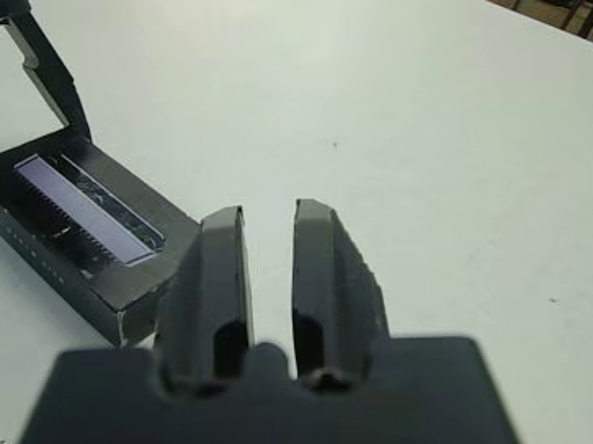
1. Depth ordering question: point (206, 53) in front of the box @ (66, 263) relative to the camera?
Nope.
